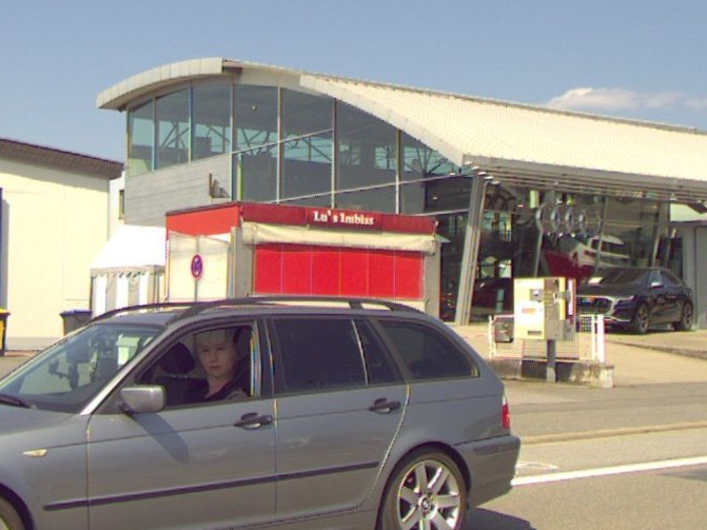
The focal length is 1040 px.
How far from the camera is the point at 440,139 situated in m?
28.8

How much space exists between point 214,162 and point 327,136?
6.51 meters

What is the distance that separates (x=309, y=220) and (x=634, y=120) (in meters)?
29.5

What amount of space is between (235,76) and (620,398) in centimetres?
2498

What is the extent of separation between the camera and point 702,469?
975cm

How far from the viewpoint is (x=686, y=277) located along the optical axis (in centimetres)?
3427

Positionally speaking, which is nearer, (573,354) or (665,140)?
(573,354)

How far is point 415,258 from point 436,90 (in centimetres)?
1914

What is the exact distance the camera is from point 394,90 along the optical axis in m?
34.9

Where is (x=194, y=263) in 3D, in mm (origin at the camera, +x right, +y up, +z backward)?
(-2692, 26, -17332)

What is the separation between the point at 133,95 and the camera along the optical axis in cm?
4428

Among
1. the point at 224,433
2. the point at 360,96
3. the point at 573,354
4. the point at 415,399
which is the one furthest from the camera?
the point at 360,96

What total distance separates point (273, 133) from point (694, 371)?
18.9m

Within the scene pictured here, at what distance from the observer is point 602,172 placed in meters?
31.4

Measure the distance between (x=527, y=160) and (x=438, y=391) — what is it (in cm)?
2436

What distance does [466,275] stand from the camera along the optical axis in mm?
29494

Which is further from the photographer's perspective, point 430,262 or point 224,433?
point 430,262

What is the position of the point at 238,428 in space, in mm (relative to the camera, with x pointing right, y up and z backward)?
(-591, -796, -5268)

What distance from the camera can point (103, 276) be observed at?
21.8 meters

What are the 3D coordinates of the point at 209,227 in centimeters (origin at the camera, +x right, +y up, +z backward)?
(-241, 61, -1718)

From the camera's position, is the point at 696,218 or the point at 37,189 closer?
the point at 37,189

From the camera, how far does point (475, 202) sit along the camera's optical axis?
29244 mm

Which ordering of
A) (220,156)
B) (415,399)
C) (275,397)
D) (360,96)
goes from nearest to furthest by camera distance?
1. (275,397)
2. (415,399)
3. (360,96)
4. (220,156)
